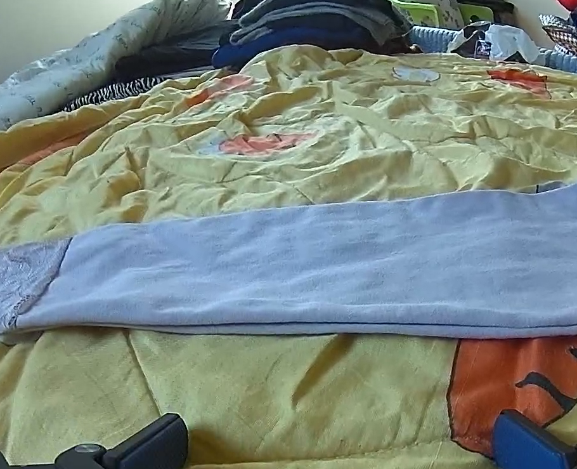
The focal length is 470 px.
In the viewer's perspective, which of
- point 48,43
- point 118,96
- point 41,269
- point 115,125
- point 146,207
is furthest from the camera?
point 48,43

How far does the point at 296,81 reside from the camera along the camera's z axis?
0.531m

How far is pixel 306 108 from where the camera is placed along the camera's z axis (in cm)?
45.6

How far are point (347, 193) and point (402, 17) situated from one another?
2.078 ft

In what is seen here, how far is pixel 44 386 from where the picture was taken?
0.168 meters

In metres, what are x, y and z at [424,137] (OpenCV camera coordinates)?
(0.105, -0.079, 0.361)

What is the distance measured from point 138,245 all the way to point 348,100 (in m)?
0.296

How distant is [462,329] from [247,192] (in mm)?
176

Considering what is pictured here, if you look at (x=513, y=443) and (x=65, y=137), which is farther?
(x=65, y=137)

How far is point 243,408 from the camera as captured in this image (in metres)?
0.151

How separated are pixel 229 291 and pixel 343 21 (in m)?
0.613

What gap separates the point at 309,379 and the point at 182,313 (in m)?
0.062

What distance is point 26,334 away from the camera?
195 millimetres

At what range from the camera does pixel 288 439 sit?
0.456 feet

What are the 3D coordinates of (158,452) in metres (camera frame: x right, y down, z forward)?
(-0.036, 0.056, 0.113)

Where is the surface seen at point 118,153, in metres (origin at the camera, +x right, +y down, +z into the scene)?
(-0.139, -0.068, 0.367)

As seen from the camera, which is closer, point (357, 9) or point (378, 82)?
point (378, 82)

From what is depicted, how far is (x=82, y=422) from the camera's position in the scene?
15.2 cm

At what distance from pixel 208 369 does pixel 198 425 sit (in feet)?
0.083

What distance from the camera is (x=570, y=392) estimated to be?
0.138 metres

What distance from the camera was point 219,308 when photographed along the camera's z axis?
0.621ft

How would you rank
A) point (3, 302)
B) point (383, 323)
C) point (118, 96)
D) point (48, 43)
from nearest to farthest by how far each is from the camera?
point (383, 323)
point (3, 302)
point (118, 96)
point (48, 43)
